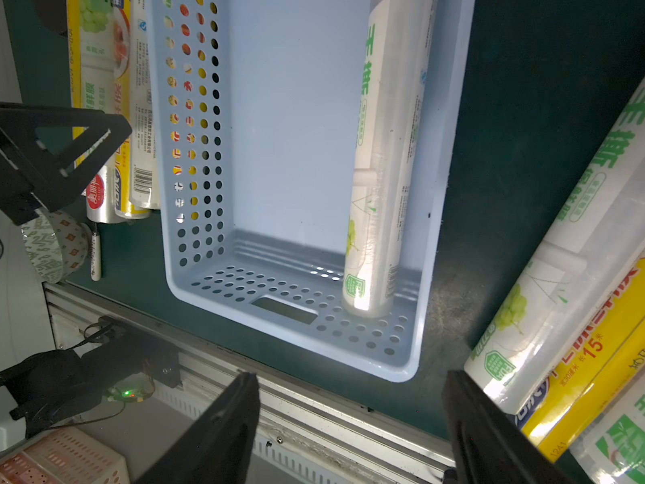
1. the depth at the surface at (344, 349)?
roughly 0.206 metres
2. Out of the surface at (144, 163) and the surface at (614, 230), which one is the farther away?
the surface at (144, 163)
3. What's the z-distance of the surface at (284, 215) from the camera?
roughly 0.303 metres
4. depth from camera for the surface at (437, 289)
roughly 0.248 metres
5. which one closer to camera, the surface at (542, 55) or the surface at (477, 414)?
the surface at (477, 414)
6. What's the as-the-crow-flies distance from the surface at (477, 414) to the surface at (614, 230)?
roughly 0.160 metres
7. The surface at (144, 163) and the surface at (437, 289): distance?
roughly 0.349 metres
